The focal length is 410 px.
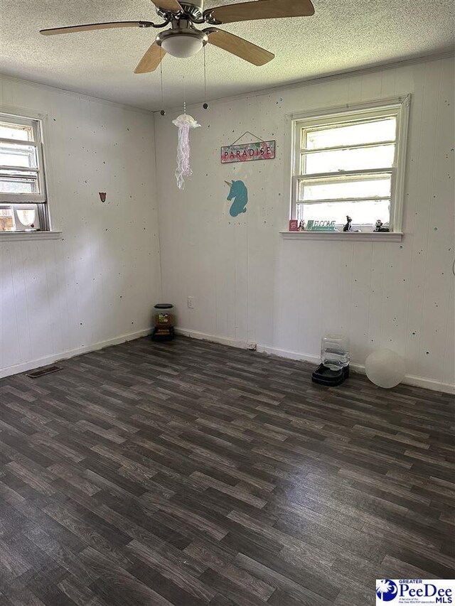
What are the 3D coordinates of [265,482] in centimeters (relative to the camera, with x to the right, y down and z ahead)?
(21, 97, 224)

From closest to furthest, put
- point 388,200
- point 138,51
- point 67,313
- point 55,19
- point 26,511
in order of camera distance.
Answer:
point 26,511, point 55,19, point 138,51, point 388,200, point 67,313

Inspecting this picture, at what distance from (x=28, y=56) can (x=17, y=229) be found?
143cm

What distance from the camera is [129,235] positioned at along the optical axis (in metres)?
4.76

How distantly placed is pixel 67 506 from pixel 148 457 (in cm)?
53

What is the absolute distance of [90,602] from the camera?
155 cm

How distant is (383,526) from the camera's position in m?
1.91

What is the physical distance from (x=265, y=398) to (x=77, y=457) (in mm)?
1452

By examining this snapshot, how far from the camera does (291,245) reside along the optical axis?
4.01m

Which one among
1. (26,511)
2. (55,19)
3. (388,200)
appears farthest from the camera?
(388,200)

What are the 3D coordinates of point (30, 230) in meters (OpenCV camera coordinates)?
(-1.83, -0.67, 3.85)

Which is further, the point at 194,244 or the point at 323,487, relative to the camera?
the point at 194,244

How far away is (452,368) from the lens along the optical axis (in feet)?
10.9

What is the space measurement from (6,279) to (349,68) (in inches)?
135

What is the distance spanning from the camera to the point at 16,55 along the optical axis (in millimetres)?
3031

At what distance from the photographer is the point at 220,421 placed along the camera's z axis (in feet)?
9.57

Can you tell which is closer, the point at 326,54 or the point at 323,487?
the point at 323,487

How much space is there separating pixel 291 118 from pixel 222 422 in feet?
9.10

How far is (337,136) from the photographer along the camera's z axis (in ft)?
12.2

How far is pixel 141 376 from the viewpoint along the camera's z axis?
3783 mm

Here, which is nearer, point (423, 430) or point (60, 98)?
point (423, 430)

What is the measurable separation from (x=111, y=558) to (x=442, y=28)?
136 inches

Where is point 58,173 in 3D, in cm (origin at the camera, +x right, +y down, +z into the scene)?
(-163, -125, 401)
